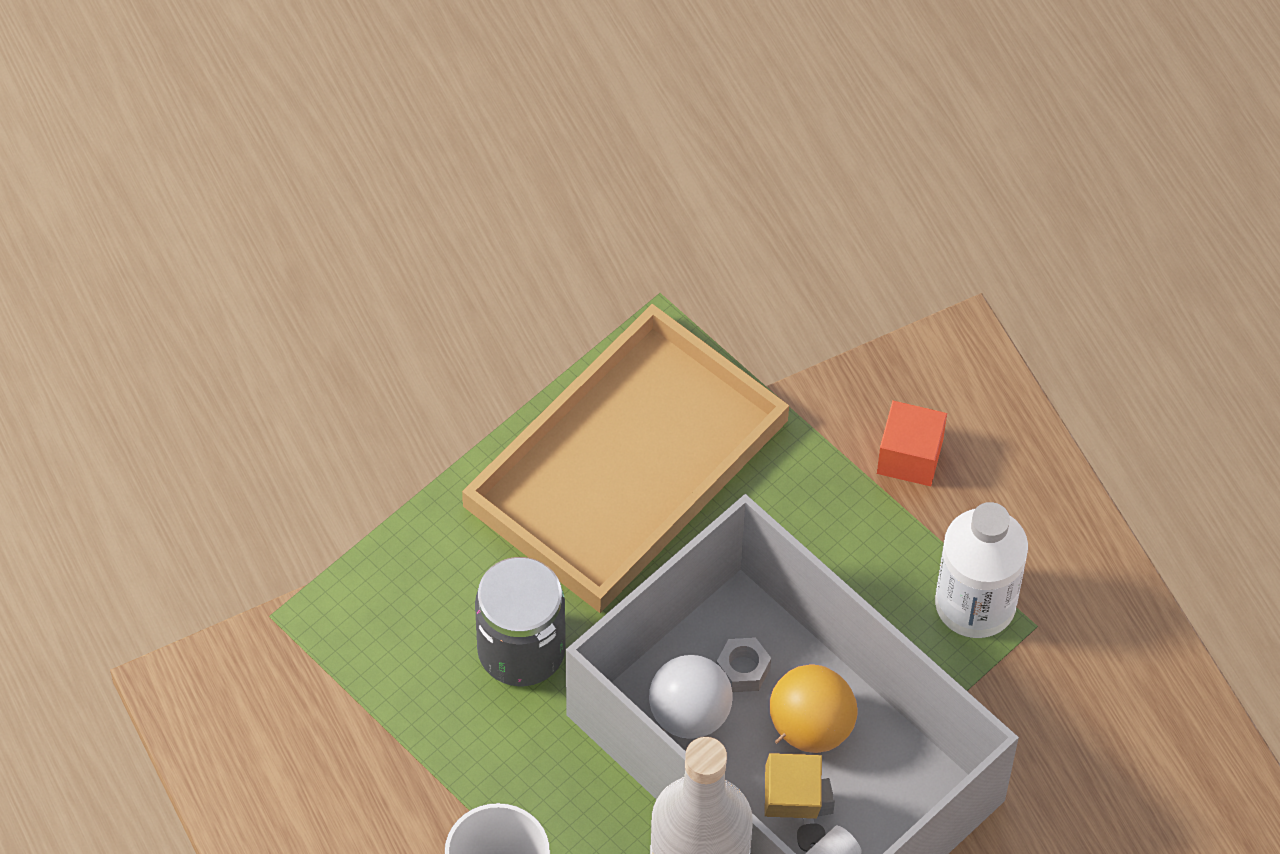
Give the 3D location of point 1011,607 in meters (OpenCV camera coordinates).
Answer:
(0.303, 0.147, 3.344)

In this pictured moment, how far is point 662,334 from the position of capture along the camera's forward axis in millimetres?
3498

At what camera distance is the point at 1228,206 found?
4672mm

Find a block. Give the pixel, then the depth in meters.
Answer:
[793, 785], 3.217 meters

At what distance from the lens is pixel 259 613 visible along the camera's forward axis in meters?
3.371

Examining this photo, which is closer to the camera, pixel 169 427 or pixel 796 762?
pixel 796 762

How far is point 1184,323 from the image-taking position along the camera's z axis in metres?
4.595

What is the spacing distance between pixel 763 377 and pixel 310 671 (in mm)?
1301

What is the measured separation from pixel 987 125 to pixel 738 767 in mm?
1583

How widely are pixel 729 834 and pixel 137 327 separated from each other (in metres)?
1.700

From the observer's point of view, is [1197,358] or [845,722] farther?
[1197,358]

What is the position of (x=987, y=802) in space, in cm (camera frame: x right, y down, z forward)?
(27.6, 29.8, 325.5)

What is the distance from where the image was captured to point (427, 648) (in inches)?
132.10

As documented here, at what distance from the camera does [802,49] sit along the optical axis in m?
4.772

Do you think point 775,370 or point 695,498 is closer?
point 695,498

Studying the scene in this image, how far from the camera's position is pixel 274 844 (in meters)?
3.270

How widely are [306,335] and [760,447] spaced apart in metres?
1.227

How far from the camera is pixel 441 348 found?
4.568 metres
